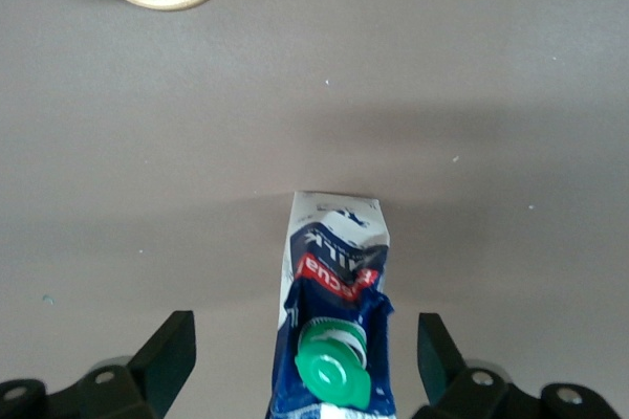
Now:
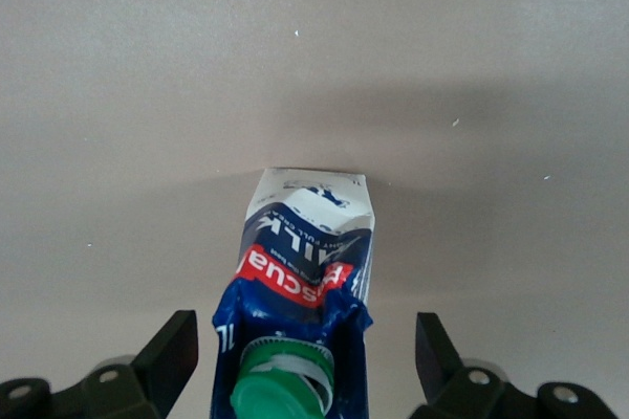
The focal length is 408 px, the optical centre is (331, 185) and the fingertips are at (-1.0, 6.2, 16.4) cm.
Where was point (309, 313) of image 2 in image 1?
[348, 303]
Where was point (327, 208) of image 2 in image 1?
[353, 228]
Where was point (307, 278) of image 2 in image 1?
[343, 279]
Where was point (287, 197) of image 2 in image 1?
[323, 218]
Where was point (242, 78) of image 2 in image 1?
[280, 116]
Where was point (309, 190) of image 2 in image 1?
[338, 212]
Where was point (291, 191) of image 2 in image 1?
[325, 213]
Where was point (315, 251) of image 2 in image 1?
[346, 261]
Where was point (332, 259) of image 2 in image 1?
[361, 266]
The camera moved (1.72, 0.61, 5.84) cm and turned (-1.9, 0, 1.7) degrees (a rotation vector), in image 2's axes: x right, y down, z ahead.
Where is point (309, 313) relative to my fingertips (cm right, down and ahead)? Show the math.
Match in image 1: (348, 303)
Lens distortion: small
Corrected for the turn = (348, 303) rotated by (1.9, 0, -1.7) degrees = (351, 288)
Disparity in x = 351 - 309 = 42 px
Pixels from centre = 351 - 331 = 20 px
Depth = (focal length × move right - pixels from centre × move ahead) / disparity = (408 × 1.72 - 20 × 5.84) / 42 = (701.76 - 116.8) / 42 = 584.96 / 42 = 13.9 cm
Right of the camera = (x - centre x) × depth / focal length = (309 - 331) × 13.9 / 408 = -0.7 cm
Down from the camera = (y - centre y) × depth / focal length = (313 - 185) × 13.9 / 408 = 4.4 cm
From the fingertips = (right, down, depth) - fingertips = (-0.7, 4.4, 13.9) - (-1.0, 6.2, 16.4) = (0.3, -1.8, -2.5) cm
Between the fingers? no
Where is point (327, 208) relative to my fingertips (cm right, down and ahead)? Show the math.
Match in image 1: (353, 228)
Lens distortion: small
Corrected for the turn = (353, 228) rotated by (1.9, 0, -1.7) degrees = (354, 214)
Disparity in x = 354 - 327 = 27 px
Pixels from centre = 354 - 331 = 23 px
Depth = (focal length × move right - pixels from centre × move ahead) / disparity = (408 × 1.72 - 23 × 5.84) / 27 = (701.76 - 134.32) / 27 = 567.44 / 27 = 21.0 cm
Right of the camera = (x - centre x) × depth / focal length = (327 - 331) × 21.0 / 408 = -0.2 cm
Down from the camera = (y - centre y) × depth / focal length = (208 - 185) × 21.0 / 408 = 1.2 cm
From the fingertips = (right, down, depth) - fingertips = (-0.2, 1.2, 21.0) - (-1.0, 6.2, 16.4) = (0.8, -5.0, 4.6) cm
Between the fingers? no
